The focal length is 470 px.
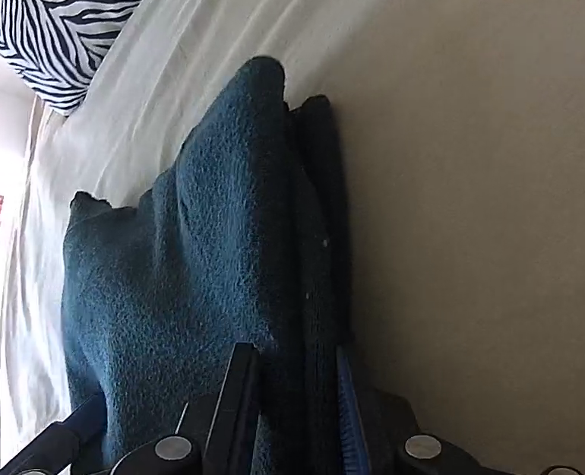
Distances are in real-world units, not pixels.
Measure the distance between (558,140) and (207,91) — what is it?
20.2 cm

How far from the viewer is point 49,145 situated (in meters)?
0.793

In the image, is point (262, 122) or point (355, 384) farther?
point (262, 122)

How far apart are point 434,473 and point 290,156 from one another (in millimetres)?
114

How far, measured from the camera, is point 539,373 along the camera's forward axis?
0.349 ft

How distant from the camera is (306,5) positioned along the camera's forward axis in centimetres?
20.7

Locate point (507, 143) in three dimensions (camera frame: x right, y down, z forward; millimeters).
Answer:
(63, -28, 126)

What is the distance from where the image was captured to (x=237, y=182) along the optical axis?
15.5 centimetres

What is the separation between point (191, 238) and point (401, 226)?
0.082m

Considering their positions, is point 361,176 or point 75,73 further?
point 75,73

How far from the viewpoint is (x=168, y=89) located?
31.5 cm

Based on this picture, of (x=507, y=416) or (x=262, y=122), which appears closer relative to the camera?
(x=507, y=416)

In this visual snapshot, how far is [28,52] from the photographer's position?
68.5 cm

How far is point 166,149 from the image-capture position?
0.291 metres

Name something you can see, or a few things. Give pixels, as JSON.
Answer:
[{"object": "garment", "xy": [186, 280]}]

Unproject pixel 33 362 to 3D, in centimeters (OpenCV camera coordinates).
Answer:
(-33.5, 16.1, 53.0)

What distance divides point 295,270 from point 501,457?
0.079m

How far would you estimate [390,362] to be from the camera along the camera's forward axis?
0.474 ft
